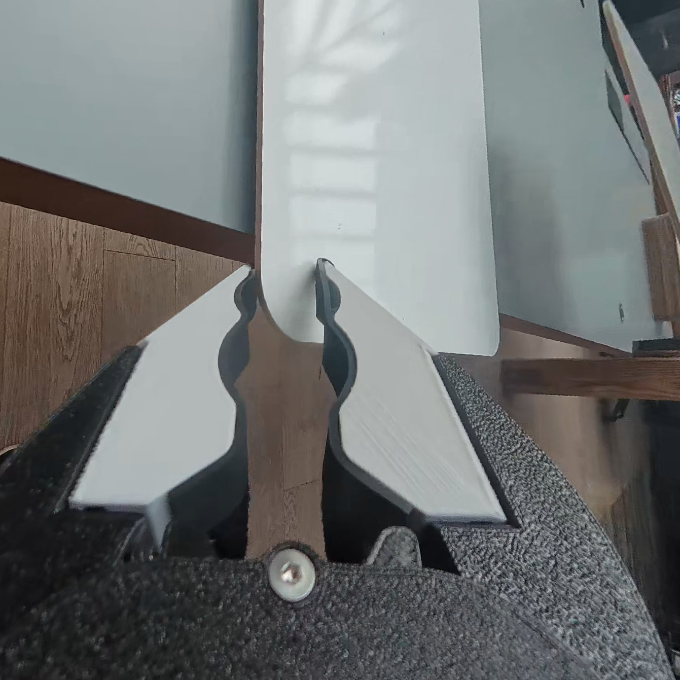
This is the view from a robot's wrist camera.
The distance from the white tabletop seen at 8,8 to the point at 55,29 is 1.0 centimetres.
When the point at 617,223 and the white tabletop seen at 8,8 are compared by camera distance, the farther is the point at 617,223.
Comparing how far the thin white board seen at 366,87 and the point at 2,431 are from the camera, the farther is the point at 2,431.
Of the point at 432,25 and the point at 314,422, the one sitting further away is the point at 314,422.
Between the point at 55,29 and the point at 573,383, the one that comes first in depth is the point at 55,29.
